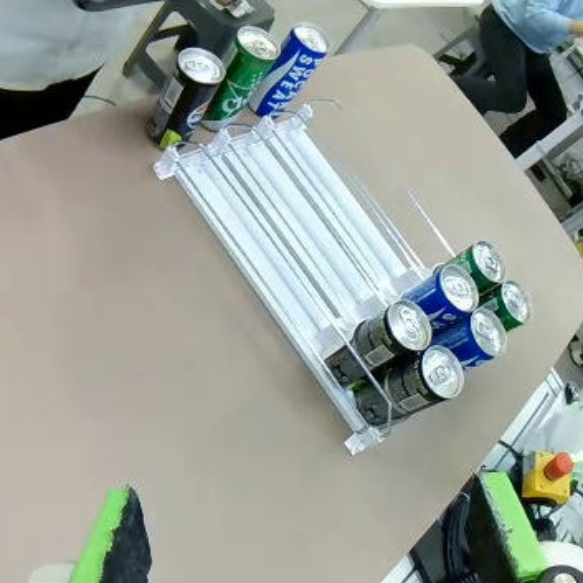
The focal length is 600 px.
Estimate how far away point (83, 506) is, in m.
0.474
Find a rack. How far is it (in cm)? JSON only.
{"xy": [312, 240], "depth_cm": 69.7}
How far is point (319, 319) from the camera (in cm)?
65.6
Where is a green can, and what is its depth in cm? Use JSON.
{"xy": [256, 50], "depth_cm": 59.8}
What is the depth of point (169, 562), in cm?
48.8
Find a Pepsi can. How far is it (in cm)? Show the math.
Location: (478, 339)
Opposite edges: (461, 322), (485, 360)
Size in pixels = sqrt((485 - 461)^2 + (360 - 322)^2) = 45 px
Physical size ≈ 4.5 cm
Distance = focal length * physical size / size in pixels = 600 * 4.5 / 45 = 60.0 cm
